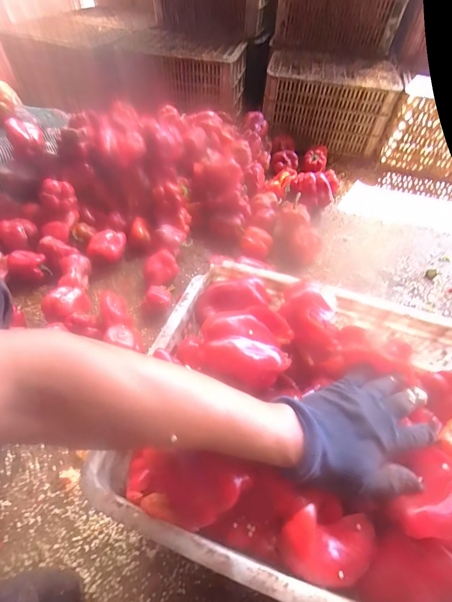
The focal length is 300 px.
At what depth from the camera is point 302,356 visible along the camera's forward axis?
42.2 centimetres

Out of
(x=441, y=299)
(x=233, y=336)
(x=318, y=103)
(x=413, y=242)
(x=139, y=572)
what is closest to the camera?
(x=233, y=336)

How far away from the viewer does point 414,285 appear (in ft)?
2.771

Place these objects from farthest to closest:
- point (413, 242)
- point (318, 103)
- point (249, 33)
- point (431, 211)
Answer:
point (249, 33) → point (318, 103) → point (431, 211) → point (413, 242)

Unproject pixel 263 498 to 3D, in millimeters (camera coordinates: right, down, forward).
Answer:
(38, 205, 313)

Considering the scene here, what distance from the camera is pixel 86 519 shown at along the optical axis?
19.75 inches

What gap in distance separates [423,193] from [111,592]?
4.788ft

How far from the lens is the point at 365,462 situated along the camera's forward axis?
0.977ft

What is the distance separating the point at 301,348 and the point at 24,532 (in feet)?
1.772

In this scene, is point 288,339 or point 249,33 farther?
point 249,33

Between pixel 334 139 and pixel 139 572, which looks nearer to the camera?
pixel 139 572

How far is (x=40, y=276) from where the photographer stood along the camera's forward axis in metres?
0.856

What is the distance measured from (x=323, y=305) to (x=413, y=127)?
1162 millimetres

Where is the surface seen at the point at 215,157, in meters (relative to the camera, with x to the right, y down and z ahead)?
(-0.040, -0.531, 1.113)

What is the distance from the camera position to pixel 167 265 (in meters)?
0.802

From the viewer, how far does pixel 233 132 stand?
46.59 inches

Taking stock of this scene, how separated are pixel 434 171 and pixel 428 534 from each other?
4.511 feet

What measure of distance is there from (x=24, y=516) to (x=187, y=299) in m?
0.468

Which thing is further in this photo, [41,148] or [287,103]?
[287,103]

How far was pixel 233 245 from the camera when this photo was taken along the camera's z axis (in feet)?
2.934

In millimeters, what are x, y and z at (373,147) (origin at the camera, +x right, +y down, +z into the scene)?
(625, -648, 1272)

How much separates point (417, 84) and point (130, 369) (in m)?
1.442

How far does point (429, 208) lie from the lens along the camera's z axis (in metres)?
1.107
